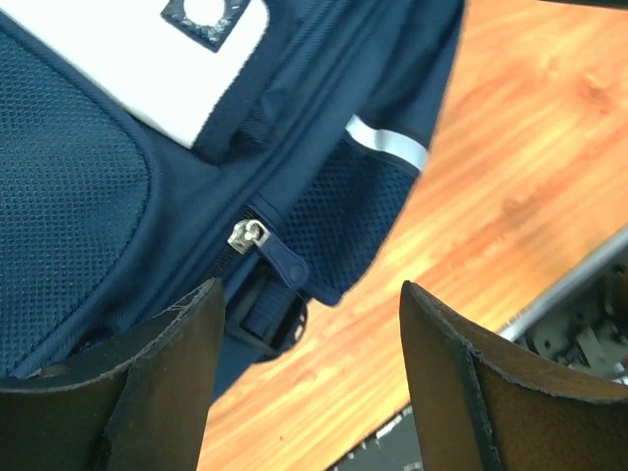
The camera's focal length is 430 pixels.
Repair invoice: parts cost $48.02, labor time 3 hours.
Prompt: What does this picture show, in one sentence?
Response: It shows a robot gripper's dark fingers near a navy blue zippered bag resting on a shiny wood-grain surface.

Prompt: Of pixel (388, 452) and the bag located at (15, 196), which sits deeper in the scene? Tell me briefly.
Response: Pixel (388, 452) is the more distant one.

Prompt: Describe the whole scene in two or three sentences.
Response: A navy blue fabric bag with mesh panels, a zipper and a white patch lies on a glossy orange-brown wood-grain surface. Two dark gripper fingers reach in from the bottom of the view, on either side of a black buckle-like piece and part of the bag. A grey metallic edge and a dark area are visible at the lower right.

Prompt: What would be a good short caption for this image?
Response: Gripper approaching a navy mesh bag

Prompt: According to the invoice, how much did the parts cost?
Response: $48.02

